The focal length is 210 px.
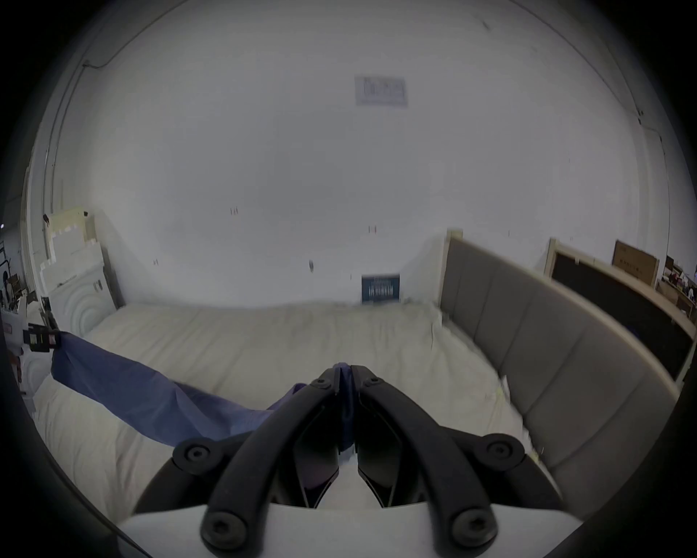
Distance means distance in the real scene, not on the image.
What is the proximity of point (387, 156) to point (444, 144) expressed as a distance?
0.886 feet

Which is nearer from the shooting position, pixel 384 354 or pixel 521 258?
pixel 384 354

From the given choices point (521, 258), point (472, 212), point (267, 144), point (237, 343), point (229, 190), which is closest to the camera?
point (237, 343)

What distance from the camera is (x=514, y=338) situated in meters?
0.36

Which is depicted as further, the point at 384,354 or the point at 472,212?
the point at 472,212

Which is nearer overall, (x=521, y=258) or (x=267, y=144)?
(x=267, y=144)

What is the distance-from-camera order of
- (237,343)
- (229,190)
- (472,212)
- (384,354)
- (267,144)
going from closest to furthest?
(384,354) → (237,343) → (267,144) → (229,190) → (472,212)

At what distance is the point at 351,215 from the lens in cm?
82.2

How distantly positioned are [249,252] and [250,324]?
1.071 feet

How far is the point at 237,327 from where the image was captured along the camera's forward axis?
2.394 ft

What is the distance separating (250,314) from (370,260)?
0.58m

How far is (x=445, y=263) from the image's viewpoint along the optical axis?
2.520 ft

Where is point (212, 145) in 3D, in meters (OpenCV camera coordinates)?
(-0.618, -0.606, 0.666)

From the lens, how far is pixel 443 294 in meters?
0.78

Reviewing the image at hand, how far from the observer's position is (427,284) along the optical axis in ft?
3.08

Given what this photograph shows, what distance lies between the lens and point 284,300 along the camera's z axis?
3.118ft

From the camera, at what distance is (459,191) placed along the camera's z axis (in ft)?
2.56

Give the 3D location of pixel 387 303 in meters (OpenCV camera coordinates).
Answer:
(0.164, 0.104, 0.871)

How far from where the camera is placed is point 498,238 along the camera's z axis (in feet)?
2.79

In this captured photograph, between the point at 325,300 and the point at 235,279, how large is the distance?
454mm

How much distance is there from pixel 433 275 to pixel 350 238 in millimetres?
428

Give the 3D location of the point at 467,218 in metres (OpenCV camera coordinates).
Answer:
(0.546, -0.280, 0.823)

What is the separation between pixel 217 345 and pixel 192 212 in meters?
0.65
